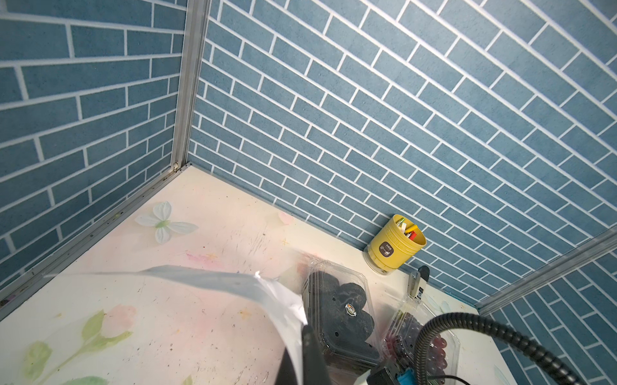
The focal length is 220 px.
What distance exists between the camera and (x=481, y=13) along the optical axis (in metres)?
0.427

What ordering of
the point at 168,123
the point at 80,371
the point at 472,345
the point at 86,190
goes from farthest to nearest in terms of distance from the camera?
1. the point at 472,345
2. the point at 168,123
3. the point at 86,190
4. the point at 80,371

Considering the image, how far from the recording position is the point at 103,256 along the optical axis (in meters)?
0.375

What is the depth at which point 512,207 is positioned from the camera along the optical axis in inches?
25.05

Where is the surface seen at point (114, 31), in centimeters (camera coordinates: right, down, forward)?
(-28.5, -25.1, 33.0)

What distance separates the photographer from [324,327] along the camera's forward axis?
1.218 ft

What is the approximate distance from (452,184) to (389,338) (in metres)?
0.434

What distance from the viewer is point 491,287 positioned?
799 mm

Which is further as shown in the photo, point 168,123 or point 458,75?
point 168,123

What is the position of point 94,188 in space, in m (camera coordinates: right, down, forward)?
(-0.396, -0.033, 0.413)

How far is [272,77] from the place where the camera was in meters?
0.523

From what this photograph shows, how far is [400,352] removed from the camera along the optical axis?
0.431 metres

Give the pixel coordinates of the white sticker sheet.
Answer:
(233,283)

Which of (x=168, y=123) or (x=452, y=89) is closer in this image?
(x=452, y=89)

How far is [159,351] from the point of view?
0.322 metres

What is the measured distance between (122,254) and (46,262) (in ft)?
0.327

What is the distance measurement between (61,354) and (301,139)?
56.5cm

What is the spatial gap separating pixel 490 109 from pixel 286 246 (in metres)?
0.587
